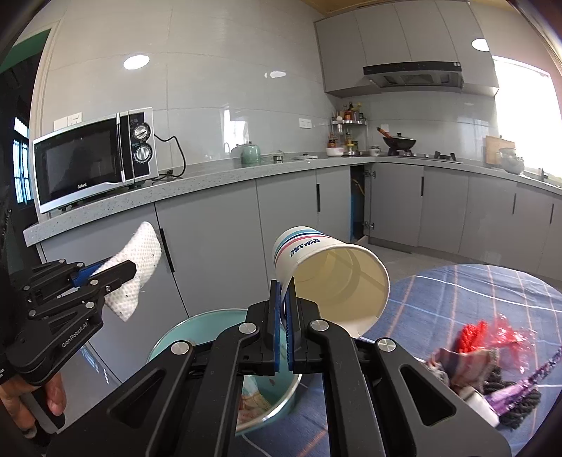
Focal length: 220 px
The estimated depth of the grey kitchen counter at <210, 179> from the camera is six hundred fifty-six millimetres.
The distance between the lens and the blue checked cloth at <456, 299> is two hundred fifty-three millimetres.
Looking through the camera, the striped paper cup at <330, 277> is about one hundred sixty-five millimetres away.
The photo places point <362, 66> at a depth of one thousand five hundred five millimetres.
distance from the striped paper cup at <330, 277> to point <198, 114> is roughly one thousand three hundred sixteen millimetres
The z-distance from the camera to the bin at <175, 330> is three hundred millimetres.
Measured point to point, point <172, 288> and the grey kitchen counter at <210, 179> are three hundred eighty-one millimetres apart.
